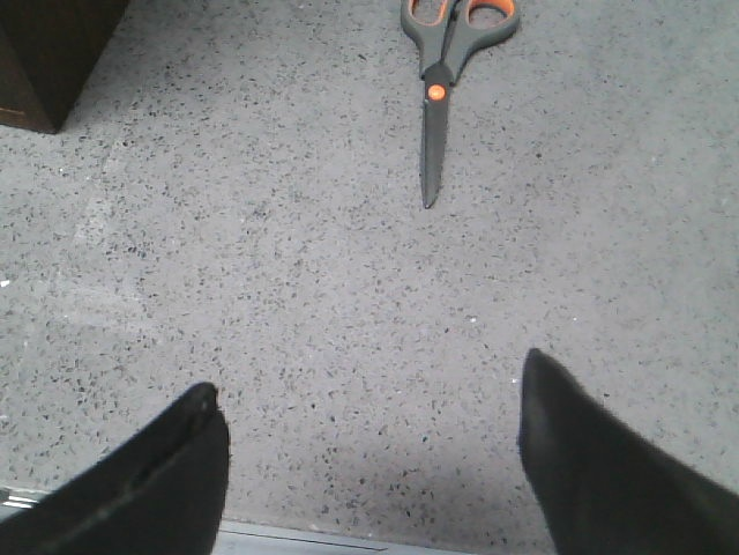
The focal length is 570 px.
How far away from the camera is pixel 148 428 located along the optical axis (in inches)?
3.68

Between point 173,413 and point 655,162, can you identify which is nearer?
point 173,413

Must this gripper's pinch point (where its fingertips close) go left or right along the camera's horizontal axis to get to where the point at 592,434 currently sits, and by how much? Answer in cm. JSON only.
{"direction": "right", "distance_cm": 3.2}

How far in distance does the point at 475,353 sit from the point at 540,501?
166 mm

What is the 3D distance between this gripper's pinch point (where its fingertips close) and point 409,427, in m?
0.142

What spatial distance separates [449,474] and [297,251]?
0.415 ft

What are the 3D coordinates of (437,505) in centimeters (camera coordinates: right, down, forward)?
(3.0, 10.1, 23.8)

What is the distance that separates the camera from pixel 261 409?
248mm

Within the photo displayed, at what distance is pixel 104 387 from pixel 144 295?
0.146 ft

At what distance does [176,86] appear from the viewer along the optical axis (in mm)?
327

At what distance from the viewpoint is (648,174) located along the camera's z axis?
34.2 centimetres

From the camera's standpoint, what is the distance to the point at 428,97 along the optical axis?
1.122ft

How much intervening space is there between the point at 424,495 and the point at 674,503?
0.603 ft

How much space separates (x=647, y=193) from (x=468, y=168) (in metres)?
0.106

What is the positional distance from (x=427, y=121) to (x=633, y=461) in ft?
0.910

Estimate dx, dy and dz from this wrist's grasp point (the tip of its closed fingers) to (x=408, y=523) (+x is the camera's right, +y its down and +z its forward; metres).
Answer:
(0.014, 0.074, 0.117)

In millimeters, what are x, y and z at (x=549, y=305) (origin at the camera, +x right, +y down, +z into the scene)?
(93, 21, 290)

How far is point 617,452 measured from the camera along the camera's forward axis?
0.269ft

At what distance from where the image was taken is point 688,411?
272mm

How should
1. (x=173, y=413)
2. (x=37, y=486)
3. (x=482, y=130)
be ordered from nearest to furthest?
(x=173, y=413), (x=37, y=486), (x=482, y=130)

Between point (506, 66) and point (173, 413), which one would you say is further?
point (506, 66)

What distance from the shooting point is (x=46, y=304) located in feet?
0.845

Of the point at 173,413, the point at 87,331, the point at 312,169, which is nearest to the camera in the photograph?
the point at 173,413

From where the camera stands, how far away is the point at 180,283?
27.0 cm

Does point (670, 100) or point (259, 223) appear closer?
point (259, 223)

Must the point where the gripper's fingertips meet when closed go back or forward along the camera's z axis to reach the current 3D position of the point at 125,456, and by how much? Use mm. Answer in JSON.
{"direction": "back", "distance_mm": 31}

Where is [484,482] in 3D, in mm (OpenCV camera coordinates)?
(51, 94, 245)
